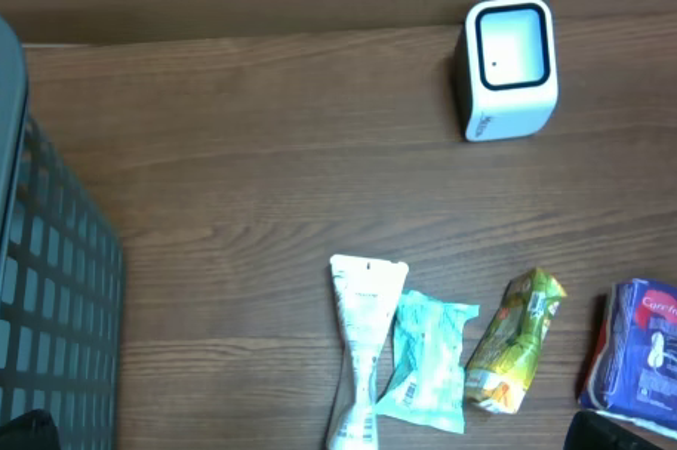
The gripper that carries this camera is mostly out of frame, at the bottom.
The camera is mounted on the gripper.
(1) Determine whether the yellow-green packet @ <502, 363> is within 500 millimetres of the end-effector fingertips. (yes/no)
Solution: Yes
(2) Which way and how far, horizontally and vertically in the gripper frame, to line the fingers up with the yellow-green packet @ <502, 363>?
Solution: Right by 176 millimetres, then down by 189 millimetres
